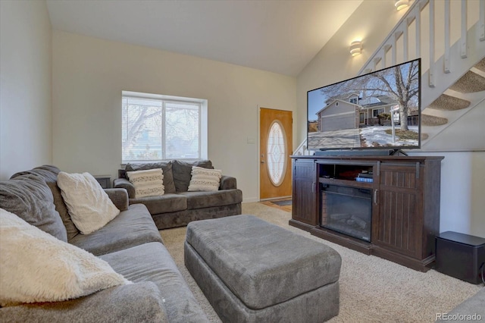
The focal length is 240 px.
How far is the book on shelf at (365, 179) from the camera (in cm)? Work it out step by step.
Edges: (355, 179), (373, 180)
Actual size ≈ 18.8 cm
Size in the image = √((373 − 355)² + (180 − 179)²) = 18 px
Depth = focal length × actual size / size in the image = 240 × 18.8 / 18 = 250.7 cm
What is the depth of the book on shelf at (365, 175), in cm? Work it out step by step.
Edges: (357, 175), (372, 176)
Actual size ≈ 16.3 cm
Size in the image = √((372 − 357)² + (176 − 175)²) = 15 px
Depth = focal length × actual size / size in the image = 240 × 16.3 / 15 = 260.8 cm
